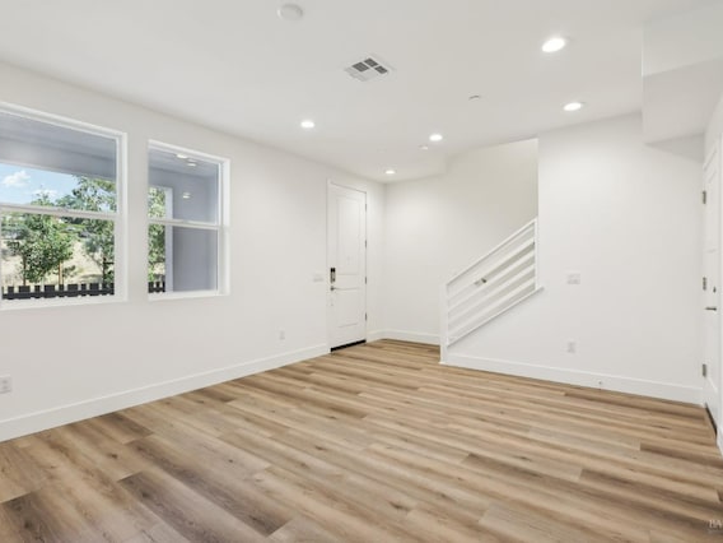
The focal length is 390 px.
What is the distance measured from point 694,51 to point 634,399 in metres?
3.00

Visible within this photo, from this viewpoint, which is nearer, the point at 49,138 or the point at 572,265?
the point at 49,138

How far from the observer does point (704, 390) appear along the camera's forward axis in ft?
12.2

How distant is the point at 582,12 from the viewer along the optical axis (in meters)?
2.41

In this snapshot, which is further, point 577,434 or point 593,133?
point 593,133

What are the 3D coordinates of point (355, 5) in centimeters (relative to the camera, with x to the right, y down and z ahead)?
(-4, -155, 231)

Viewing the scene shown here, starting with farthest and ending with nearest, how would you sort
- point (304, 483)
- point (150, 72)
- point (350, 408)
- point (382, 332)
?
point (382, 332) > point (350, 408) > point (150, 72) > point (304, 483)

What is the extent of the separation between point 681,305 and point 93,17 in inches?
208

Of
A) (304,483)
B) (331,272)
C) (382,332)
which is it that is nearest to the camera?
(304,483)

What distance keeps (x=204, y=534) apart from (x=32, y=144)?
10.5 feet

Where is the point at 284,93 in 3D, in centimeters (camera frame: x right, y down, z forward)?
(-68, -157, 345)

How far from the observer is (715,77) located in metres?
2.62

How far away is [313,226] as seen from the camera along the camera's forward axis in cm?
566

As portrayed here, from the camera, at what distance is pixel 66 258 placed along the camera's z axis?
3.25 m

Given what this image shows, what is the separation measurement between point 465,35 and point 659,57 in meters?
1.20

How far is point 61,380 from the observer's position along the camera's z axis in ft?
10.2

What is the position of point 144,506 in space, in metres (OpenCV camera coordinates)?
(-1.16, 1.26, 2.06)

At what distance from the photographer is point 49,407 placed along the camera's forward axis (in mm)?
3036

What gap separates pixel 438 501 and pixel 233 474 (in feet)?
4.03

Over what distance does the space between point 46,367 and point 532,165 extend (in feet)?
19.9

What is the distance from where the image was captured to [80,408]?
320cm

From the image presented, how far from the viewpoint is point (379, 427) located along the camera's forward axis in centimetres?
315

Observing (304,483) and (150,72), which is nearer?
(304,483)
